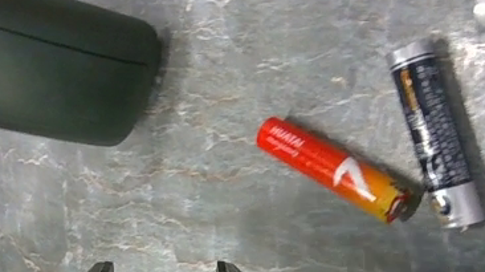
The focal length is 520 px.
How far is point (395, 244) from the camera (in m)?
0.132
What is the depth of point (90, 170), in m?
0.226
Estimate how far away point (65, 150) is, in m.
0.238
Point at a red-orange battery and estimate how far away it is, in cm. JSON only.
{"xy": [371, 190], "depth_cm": 12.4}
